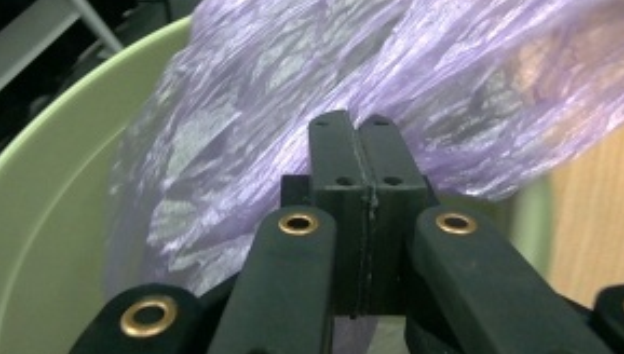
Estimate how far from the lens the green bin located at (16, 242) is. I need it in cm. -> Maybe 20.3cm.
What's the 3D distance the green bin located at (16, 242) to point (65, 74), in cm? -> About 213.4cm.
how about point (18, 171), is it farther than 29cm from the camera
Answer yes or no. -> no
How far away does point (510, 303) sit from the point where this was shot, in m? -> The depth is 0.058m.
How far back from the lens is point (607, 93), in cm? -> Estimated at 10.1cm.
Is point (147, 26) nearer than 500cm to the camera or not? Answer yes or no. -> yes
